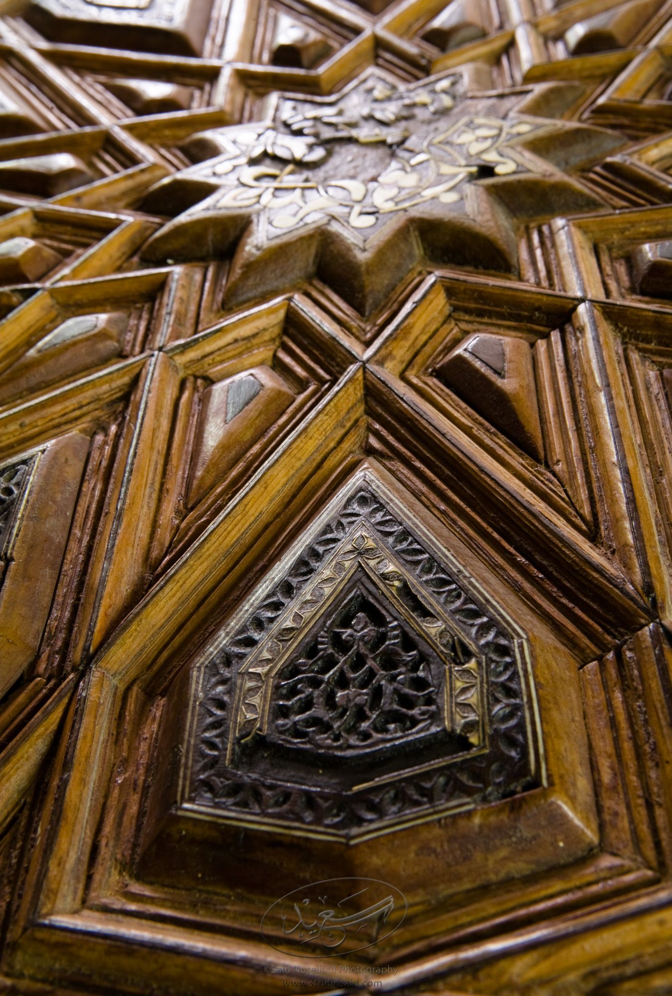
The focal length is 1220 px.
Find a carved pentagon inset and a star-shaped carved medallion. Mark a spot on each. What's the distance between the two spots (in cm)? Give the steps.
Carved pentagon inset: pixel (359, 685), depth ≈ 24.2 cm
Star-shaped carved medallion: pixel (356, 186), depth ≈ 35.7 cm
Offset in the image plane ≈ 12.8 cm
Depth offset = 35.7 − 24.2 = 11.5 cm
Distance = √(offset in the image plane² + depth offset²) = √(12.8² + 11.5²) = 17.2 cm
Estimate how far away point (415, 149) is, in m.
0.370
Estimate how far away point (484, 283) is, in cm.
31.4
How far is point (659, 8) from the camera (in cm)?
41.4
